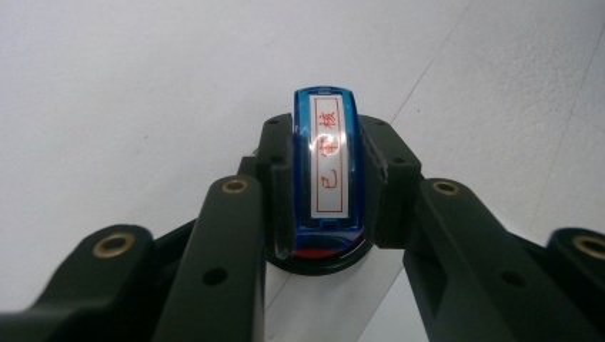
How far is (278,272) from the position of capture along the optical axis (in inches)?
5.47

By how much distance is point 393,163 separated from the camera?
8.2 cm

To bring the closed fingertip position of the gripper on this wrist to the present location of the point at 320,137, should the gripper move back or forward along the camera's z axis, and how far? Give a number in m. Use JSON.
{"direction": "back", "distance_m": 0.020}

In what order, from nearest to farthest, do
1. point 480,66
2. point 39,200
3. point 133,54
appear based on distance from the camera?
point 39,200, point 133,54, point 480,66

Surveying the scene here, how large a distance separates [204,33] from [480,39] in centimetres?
18.2

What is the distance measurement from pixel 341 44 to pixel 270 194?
14.2 cm

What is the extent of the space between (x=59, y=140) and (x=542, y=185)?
0.839ft

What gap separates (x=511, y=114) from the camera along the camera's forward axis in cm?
19.0

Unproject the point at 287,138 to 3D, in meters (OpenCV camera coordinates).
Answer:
(-0.005, -0.010, 0.093)

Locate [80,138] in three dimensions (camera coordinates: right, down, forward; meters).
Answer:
(-0.108, -0.016, 0.150)

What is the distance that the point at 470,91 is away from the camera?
0.192 m

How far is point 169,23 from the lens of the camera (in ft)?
0.598

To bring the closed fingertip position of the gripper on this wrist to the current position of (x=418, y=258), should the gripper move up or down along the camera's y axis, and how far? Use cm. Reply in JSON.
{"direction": "down", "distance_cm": 2.8}

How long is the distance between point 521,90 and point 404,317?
16.3cm

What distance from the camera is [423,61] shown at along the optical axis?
0.196 metres

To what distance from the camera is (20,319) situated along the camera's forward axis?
1.61 inches

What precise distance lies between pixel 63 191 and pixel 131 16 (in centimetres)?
10.9

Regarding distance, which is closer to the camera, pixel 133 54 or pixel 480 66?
pixel 133 54

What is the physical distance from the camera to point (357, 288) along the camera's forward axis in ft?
0.460

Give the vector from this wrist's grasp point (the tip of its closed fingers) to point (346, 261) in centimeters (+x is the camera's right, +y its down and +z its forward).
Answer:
(1.4, 4.3, 2.4)

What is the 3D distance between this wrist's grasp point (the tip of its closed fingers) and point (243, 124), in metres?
0.069

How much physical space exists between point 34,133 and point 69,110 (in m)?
0.018

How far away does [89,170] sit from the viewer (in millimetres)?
145

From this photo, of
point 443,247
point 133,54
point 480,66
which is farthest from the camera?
point 480,66

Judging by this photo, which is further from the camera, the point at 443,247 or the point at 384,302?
the point at 384,302

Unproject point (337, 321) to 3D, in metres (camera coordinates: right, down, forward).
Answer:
(0.015, 0.065, 0.134)

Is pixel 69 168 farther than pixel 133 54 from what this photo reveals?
No
